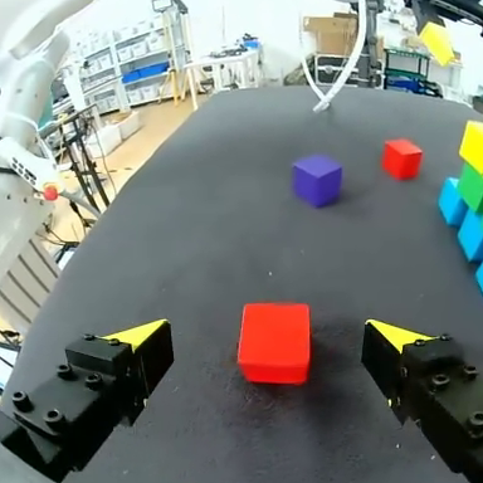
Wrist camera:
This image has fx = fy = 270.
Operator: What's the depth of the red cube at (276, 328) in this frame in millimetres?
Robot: 101
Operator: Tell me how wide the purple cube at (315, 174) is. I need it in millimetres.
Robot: 39
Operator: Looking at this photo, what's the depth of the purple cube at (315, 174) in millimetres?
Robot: 202
